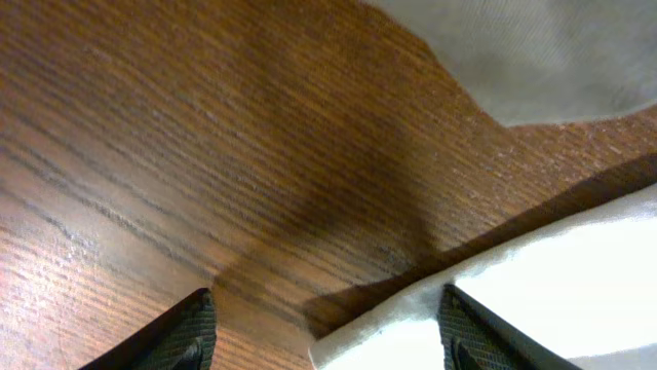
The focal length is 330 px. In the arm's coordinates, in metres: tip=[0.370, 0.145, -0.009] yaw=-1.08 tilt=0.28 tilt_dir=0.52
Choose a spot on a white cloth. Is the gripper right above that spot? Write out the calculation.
White cloth: pixel (565, 281)
Spot straight below the gripper: (326, 296)
Error right in the image ~ 0.070 m
Error up in the image ~ 0.006 m
Image right, in the arm's axes = (cos(yaw), sin(yaw)) = (cos(-1.08), sin(-1.08)) = (0.471, -0.882)
Image up, in the arm's axes = (-sin(yaw), cos(yaw)) = (0.882, 0.471)
Move = error right * image right + error up * image up = 0.070 * (0.471, -0.882) + 0.006 * (0.882, 0.471) = (0.038, -0.059) m
Goal = tip + move = (0.370, 0.145) + (0.038, -0.059) = (0.408, 0.086) m
Length of the move = sqrt(0.038**2 + (-0.059)**2) = 0.070 m
Lined up (within 0.02 m)? 0.070 >= 0.02, so no
